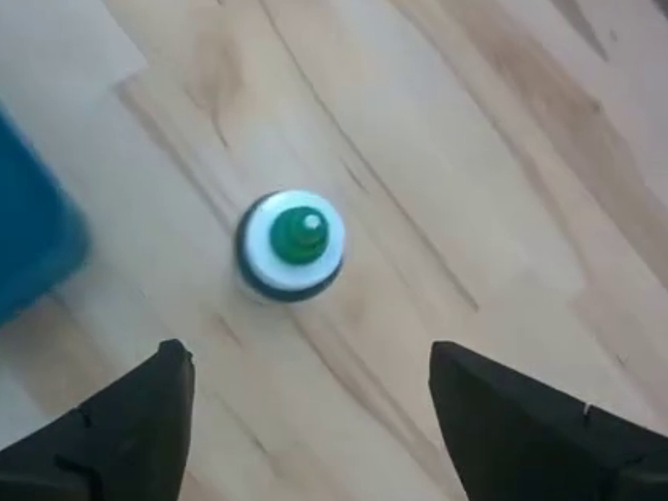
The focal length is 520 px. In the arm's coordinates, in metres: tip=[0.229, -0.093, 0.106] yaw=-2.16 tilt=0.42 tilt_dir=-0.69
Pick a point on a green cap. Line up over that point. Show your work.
Green cap: at (299, 231)
Where the gripper would land: (274, 329)
Gap right in the picture ≈ 0.000 m
Gap up in the picture ≈ 0.031 m
Picture right, in the arm's axes = (cos(yaw), sin(yaw)) = (cos(-2.16), sin(-2.16)) = (-0.556, -0.831)
Picture up, in the arm's axes = (-sin(yaw), cos(yaw)) = (0.831, -0.556)
Move = gap right × picture right + gap up × picture up = 0.000 × (-0.556, -0.831) + 0.031 × (0.831, -0.556) = (0.026, -0.017) m
Goal = tip + move = (0.229, -0.093) + (0.026, -0.017) = (0.255, -0.110) m
Length of the move = √(0.026² + (-0.017)²) = 0.031 m
Lined up before the move (within 0.02 m)? 0.031 ≥ 0.02, so no
